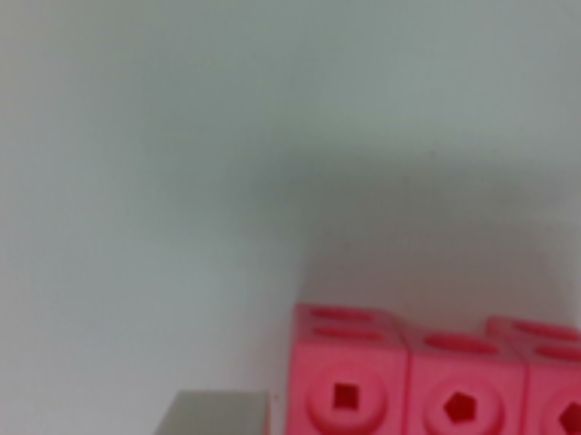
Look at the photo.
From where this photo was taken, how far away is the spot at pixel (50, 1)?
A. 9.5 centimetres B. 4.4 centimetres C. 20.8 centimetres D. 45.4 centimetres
C.
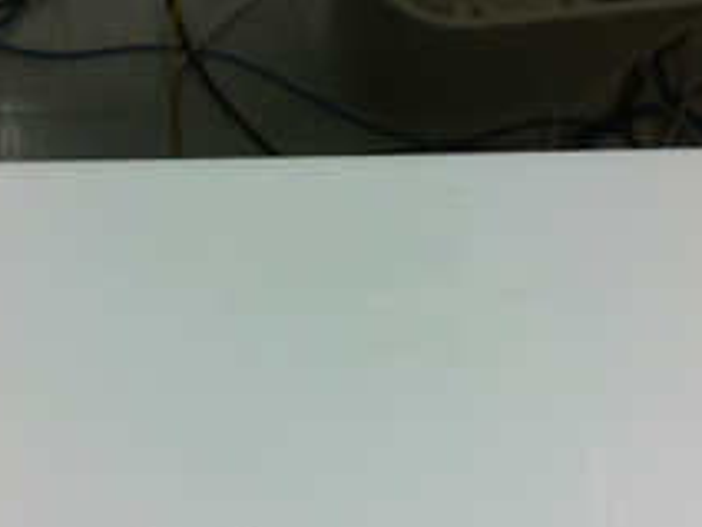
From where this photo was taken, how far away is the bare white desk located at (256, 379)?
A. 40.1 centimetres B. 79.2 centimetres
A.
